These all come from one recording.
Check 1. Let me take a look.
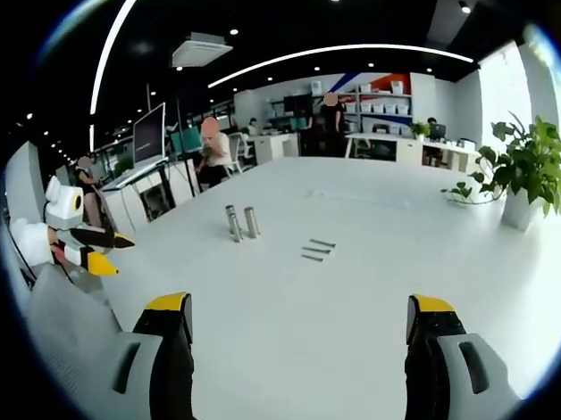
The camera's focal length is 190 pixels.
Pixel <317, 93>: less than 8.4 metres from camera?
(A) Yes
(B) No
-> A
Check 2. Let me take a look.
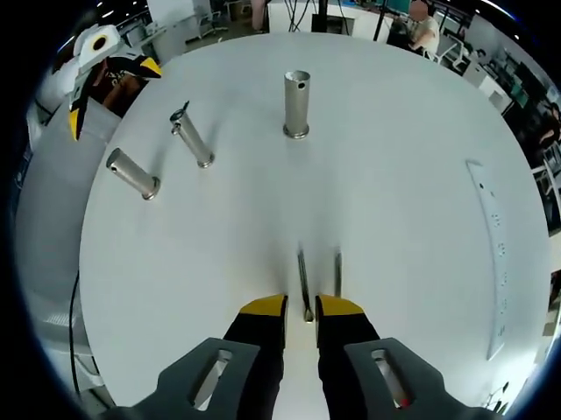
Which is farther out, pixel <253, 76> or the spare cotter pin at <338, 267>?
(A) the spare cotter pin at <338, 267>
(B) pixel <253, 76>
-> B
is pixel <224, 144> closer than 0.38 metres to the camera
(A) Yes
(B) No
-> A
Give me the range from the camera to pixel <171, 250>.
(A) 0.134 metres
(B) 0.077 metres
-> A
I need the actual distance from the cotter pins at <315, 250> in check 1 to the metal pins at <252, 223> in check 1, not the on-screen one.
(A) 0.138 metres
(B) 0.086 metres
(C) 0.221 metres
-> A
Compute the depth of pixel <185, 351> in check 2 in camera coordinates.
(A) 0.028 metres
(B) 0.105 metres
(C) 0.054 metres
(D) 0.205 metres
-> B
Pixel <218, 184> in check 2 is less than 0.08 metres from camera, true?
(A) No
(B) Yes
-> A
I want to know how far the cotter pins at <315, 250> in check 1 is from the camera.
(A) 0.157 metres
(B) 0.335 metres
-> B
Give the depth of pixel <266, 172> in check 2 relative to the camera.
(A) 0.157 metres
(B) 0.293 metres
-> A
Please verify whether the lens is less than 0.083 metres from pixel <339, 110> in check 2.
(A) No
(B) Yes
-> A
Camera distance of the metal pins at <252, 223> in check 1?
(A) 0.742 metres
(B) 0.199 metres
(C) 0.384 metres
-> C
